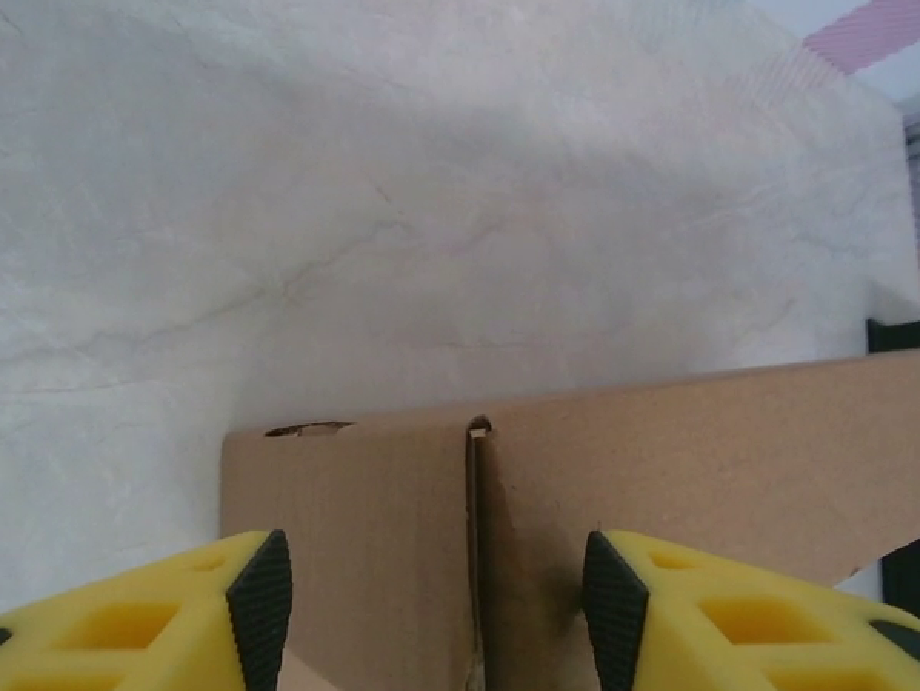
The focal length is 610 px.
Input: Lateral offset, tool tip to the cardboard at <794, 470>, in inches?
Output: It comes to 3.4 in right.
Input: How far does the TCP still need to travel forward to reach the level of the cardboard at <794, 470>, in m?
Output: Still 0.048 m.
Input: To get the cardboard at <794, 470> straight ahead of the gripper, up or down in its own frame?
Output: You'd move down.
